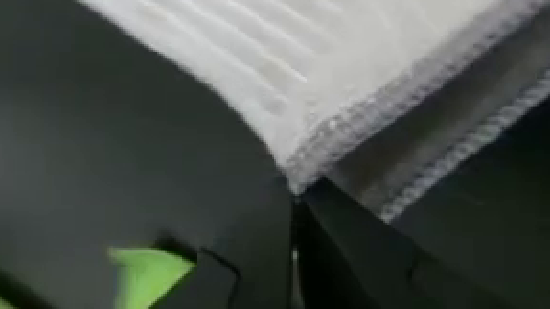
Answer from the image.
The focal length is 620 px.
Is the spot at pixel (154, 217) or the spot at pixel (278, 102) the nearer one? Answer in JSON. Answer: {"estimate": "spot at pixel (278, 102)"}
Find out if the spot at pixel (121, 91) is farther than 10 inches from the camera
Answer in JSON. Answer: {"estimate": false}
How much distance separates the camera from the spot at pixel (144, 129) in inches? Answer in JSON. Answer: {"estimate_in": 8.4}
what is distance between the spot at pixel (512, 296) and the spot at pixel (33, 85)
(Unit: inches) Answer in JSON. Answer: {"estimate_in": 7.2}
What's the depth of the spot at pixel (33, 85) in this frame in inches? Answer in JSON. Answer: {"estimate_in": 9.4}
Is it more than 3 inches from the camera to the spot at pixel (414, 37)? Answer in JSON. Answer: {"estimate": true}
